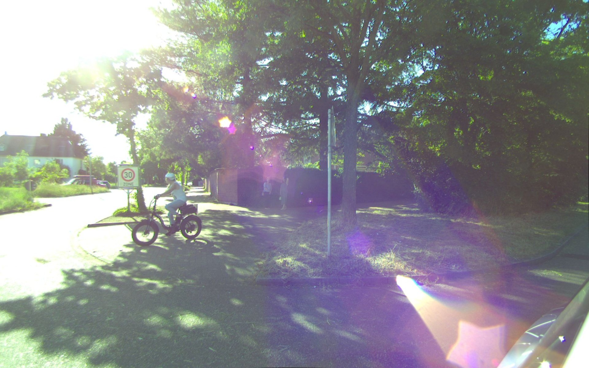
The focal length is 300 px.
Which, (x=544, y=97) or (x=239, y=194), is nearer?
(x=544, y=97)

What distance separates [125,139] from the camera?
13258mm

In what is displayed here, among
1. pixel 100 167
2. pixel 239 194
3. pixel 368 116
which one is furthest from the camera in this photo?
pixel 100 167

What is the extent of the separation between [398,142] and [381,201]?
230 inches

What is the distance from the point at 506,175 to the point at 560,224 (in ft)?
7.10

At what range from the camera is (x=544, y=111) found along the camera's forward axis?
13225 millimetres

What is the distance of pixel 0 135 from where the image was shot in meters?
63.4

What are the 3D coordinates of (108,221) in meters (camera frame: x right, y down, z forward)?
(-6.33, 1.37, 10.56)

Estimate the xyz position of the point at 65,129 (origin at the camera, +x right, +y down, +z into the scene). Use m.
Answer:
(-54.84, -11.98, 74.09)

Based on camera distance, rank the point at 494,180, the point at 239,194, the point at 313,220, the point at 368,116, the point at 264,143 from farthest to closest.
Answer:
the point at 239,194
the point at 368,116
the point at 264,143
the point at 494,180
the point at 313,220

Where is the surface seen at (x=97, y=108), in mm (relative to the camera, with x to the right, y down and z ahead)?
(-7572, -2718, 11929)

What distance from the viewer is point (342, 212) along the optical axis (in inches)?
329

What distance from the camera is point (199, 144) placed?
41.0 feet

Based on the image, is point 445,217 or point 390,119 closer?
point 445,217

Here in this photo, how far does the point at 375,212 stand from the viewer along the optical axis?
12.8m

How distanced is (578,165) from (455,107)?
38.2 ft

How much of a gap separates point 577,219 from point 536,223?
10.6ft

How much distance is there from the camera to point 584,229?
31.5 feet

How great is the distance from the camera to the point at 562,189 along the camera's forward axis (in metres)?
14.6

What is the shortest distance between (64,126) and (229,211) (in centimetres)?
8124

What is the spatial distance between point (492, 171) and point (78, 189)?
37800 millimetres

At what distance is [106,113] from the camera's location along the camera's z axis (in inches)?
501
